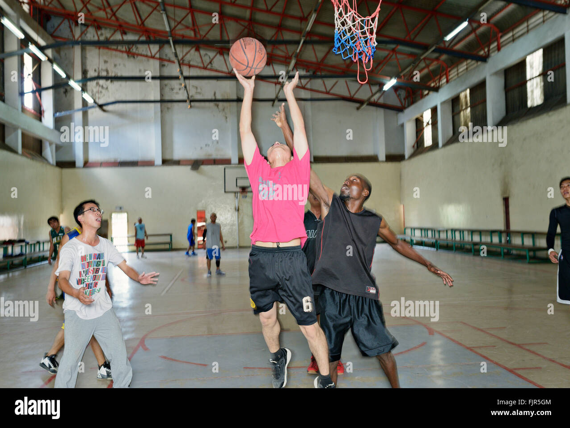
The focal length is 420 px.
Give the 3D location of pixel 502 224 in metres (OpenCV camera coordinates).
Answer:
(7.86, 0.40, 15.07)

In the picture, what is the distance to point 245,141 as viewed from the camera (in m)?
3.15

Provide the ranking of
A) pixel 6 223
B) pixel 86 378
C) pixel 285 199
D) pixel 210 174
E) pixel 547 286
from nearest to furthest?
pixel 285 199
pixel 86 378
pixel 547 286
pixel 6 223
pixel 210 174

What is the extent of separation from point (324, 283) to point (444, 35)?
1333 centimetres

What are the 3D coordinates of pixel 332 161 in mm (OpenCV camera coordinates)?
(2697, -2966, 23654)

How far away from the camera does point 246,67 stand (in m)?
6.10

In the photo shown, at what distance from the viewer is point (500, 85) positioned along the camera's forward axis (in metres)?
15.7

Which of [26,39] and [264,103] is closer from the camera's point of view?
[26,39]

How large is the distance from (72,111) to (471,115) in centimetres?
1949

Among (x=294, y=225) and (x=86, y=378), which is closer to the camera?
(x=294, y=225)

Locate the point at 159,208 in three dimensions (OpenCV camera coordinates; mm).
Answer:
(-6782, -279, 22467)

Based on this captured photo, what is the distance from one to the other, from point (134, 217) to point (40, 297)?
14185mm

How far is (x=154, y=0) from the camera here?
16.3 meters

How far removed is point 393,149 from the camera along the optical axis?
24390 millimetres

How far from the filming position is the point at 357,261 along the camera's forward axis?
3255 mm

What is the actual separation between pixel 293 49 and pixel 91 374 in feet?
60.9

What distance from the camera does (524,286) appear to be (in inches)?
334

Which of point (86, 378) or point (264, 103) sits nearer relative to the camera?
point (86, 378)

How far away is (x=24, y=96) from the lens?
18802 millimetres

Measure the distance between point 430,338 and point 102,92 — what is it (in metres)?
22.6

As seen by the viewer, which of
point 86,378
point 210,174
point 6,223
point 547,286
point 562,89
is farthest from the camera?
point 210,174

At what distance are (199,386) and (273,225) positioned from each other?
1598 mm
